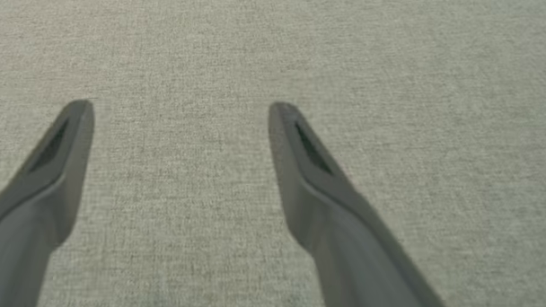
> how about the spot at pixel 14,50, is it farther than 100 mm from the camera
Yes.
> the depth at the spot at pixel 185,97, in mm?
220 mm.
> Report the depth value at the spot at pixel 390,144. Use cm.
21.0 cm.
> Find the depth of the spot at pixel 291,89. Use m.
0.228 m.
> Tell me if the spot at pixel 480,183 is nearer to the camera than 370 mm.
Yes.
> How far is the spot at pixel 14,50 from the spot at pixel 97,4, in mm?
68 mm.
